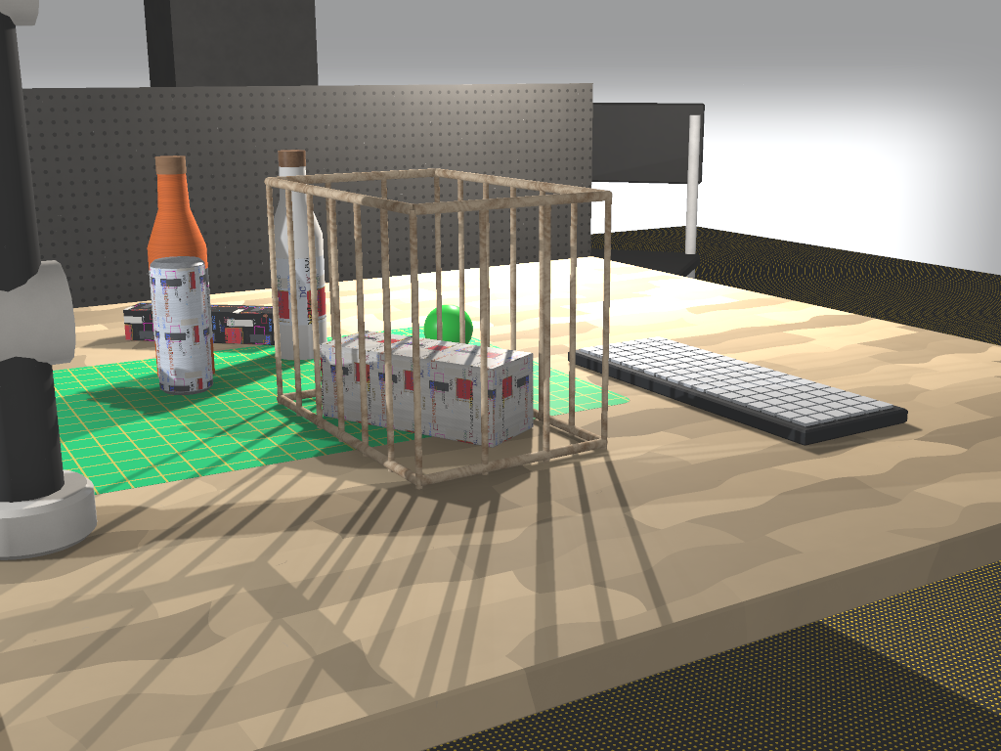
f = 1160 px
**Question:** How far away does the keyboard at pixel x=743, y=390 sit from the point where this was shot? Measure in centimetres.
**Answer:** 111.0 centimetres.

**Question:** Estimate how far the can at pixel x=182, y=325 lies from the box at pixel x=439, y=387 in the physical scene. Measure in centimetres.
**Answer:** 30.0 centimetres.

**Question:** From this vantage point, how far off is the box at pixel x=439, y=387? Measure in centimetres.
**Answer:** 101.2 centimetres.

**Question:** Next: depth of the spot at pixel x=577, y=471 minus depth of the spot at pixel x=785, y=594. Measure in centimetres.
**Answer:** 21.7 centimetres.

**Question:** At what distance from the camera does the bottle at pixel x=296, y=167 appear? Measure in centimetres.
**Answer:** 127.3 centimetres.

